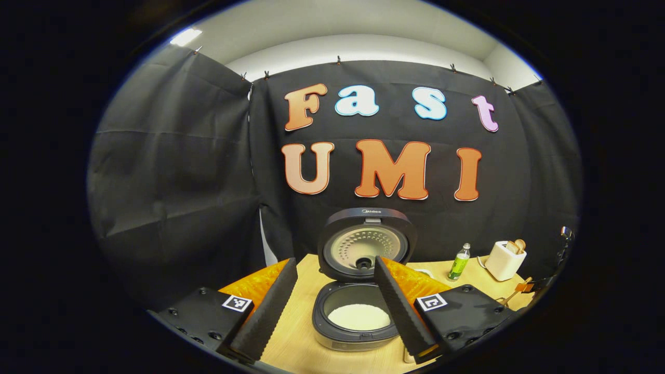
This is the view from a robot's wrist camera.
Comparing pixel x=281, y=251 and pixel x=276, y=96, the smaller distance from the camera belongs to pixel x=276, y=96.
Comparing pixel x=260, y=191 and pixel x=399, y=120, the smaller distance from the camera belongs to pixel x=399, y=120.
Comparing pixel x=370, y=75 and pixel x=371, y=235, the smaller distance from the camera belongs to pixel x=371, y=235.
